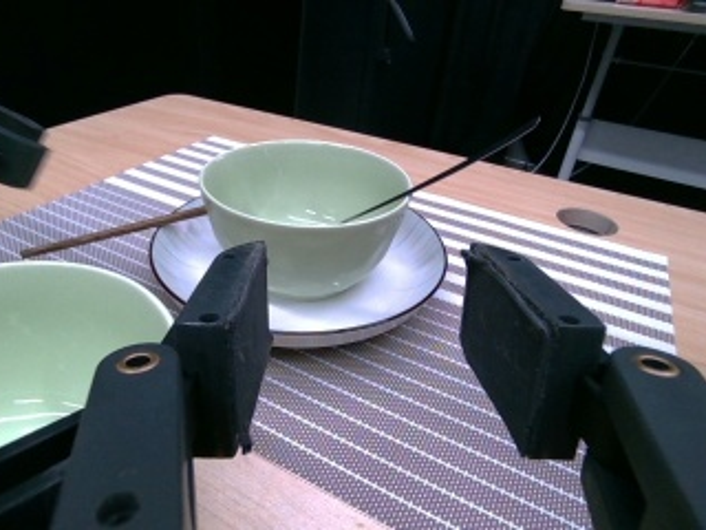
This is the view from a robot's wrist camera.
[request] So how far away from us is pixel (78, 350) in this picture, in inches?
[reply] 6.8 inches.
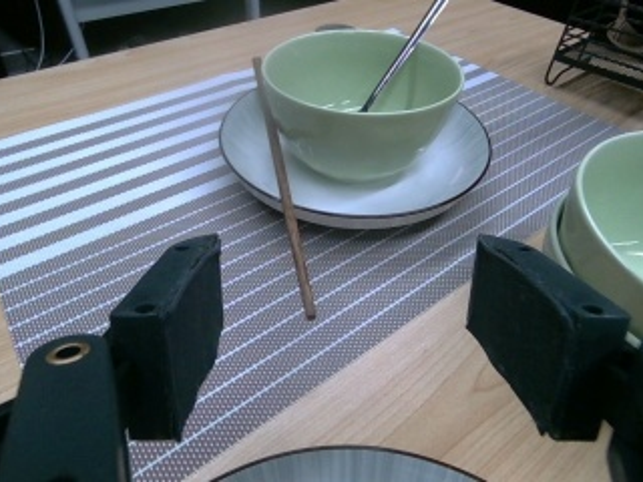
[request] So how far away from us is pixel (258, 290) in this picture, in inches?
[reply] 10.8 inches.
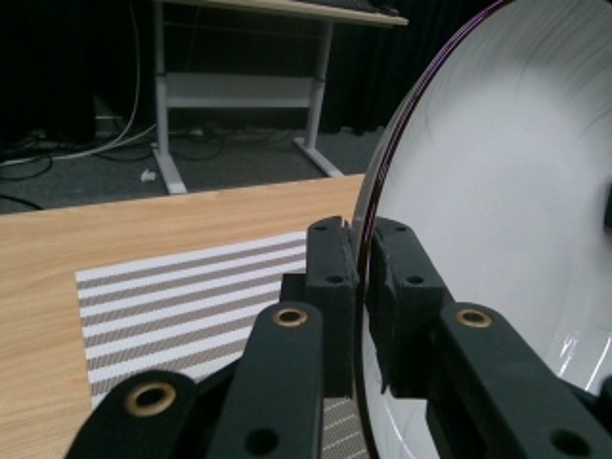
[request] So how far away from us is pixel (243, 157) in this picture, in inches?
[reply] 81.2 inches.
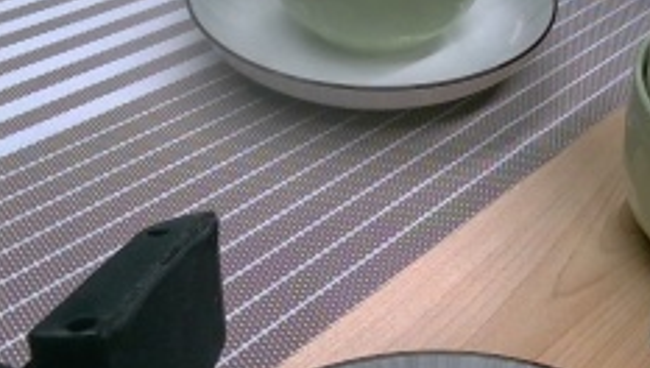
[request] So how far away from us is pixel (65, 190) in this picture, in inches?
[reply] 10.4 inches.
